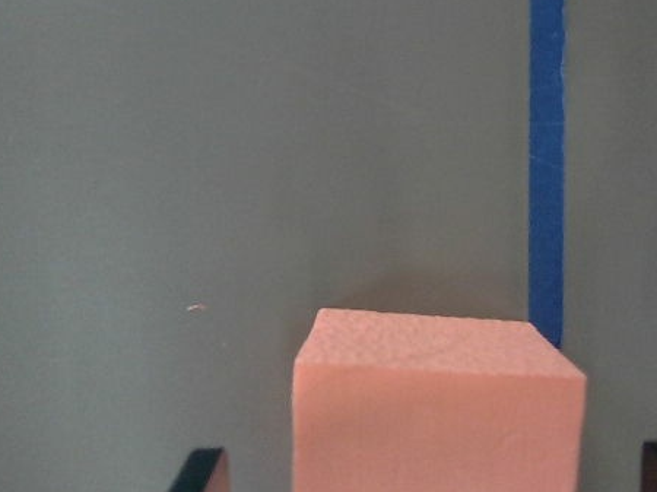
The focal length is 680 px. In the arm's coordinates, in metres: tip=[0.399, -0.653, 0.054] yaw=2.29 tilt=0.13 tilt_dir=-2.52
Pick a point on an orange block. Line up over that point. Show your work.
Orange block: pixel (437, 425)
Going straight down, the gripper lands at: (430, 460)
Offset right in the picture ≈ -0.001 m
Offset up in the picture ≈ 0.017 m
Picture right, in the arm's axes = (cos(yaw), sin(yaw)) = (cos(2.29), sin(2.29)) = (-0.659, 0.752)
Picture up, in the arm's axes = (-sin(yaw), cos(yaw)) = (-0.752, -0.659)
Move = offset right * picture right + offset up * picture up = -0.001 * (-0.659, 0.752) + 0.017 * (-0.752, -0.659) = (-0.012, -0.012) m
Goal = tip + move = (0.399, -0.653) + (-0.012, -0.012) = (0.387, -0.665) m
Length of the move = sqrt((-0.012)^2 + (-0.012)^2) = 0.017 m
Lined up before moving (within 0.02 m)? 0.017 < 0.02, so yes
